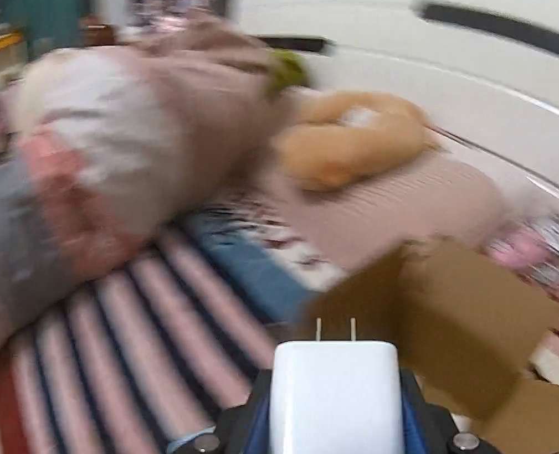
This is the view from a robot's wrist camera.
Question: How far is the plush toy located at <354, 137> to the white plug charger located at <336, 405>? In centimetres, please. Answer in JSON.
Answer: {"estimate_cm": 51.4}

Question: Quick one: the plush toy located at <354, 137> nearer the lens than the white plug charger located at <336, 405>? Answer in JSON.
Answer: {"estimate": false}

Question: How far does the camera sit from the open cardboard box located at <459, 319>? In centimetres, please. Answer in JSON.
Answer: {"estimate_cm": 27.3}

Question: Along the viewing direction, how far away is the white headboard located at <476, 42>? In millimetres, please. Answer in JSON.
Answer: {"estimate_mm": 575}

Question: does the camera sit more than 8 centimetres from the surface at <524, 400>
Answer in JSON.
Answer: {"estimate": true}

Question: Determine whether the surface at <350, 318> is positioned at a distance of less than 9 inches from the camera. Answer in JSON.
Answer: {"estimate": false}

